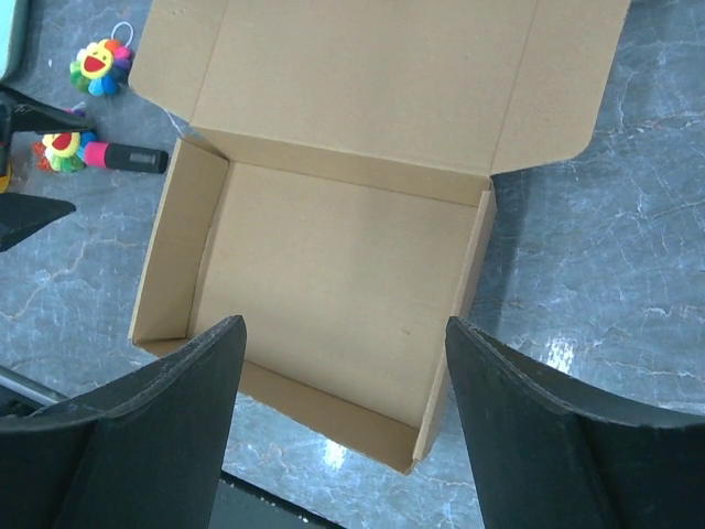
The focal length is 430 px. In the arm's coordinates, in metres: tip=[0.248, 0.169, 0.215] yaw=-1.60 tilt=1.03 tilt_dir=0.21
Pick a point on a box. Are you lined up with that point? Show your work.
Box: at (326, 215)
Going straight down, the gripper lands at: (441, 319)
Error right in the image ≈ -0.096 m
Error up in the image ≈ 0.089 m
Image right, in the arm's axes = (cos(yaw), sin(yaw)) = (cos(-1.60), sin(-1.60)) = (-0.029, -1.000)
Image up, in the arm's axes = (-sin(yaw), cos(yaw)) = (1.000, -0.029)
Move = error right × image right + error up × image up = -0.096 × (-0.029, -1.000) + 0.089 × (1.000, -0.029) = (0.092, 0.093) m
Goal = tip + move = (0.248, 0.169) + (0.092, 0.093) = (0.340, 0.262) m
Length of the move = √(0.092² + 0.093²) = 0.131 m
Lined up (within 0.02 m)? 0.131 ≥ 0.02, so no
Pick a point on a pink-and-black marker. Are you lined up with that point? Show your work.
Pink-and-black marker: at (116, 157)
Going straight down, the gripper lands at: (441, 319)
Error right in the image ≈ -0.331 m
Error up in the image ≈ 0.169 m
Image right, in the arm's axes = (cos(yaw), sin(yaw)) = (cos(-1.60), sin(-1.60)) = (-0.029, -1.000)
Image up, in the arm's axes = (-sin(yaw), cos(yaw)) = (1.000, -0.029)
Move = error right × image right + error up × image up = -0.331 × (-0.029, -1.000) + 0.169 × (1.000, -0.029) = (0.179, 0.326) m
Goal = tip + move = (0.248, 0.169) + (0.179, 0.326) = (0.427, 0.495) m
Length of the move = √(0.179² + 0.326²) = 0.372 m
Lined up (within 0.02 m)? 0.372 ≥ 0.02, so no
